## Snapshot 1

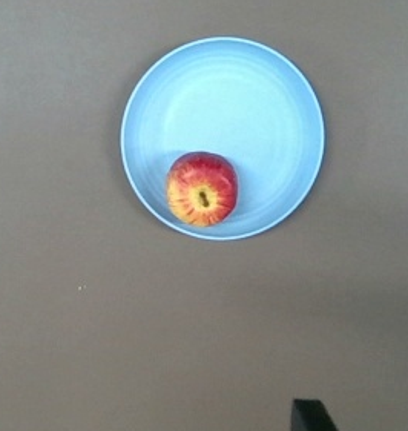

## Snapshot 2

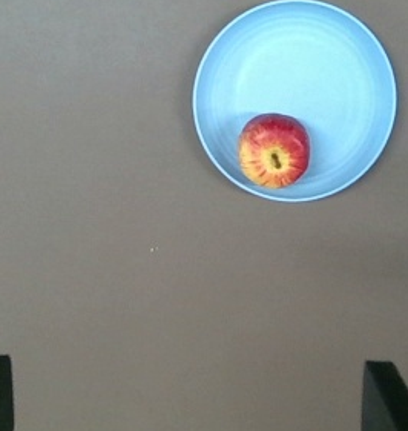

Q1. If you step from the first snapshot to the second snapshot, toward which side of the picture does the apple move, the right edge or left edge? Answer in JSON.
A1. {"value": "right edge"}

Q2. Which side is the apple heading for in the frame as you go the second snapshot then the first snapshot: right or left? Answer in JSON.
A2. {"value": "left"}

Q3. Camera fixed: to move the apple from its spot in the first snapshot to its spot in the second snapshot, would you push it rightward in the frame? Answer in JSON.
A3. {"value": "yes"}

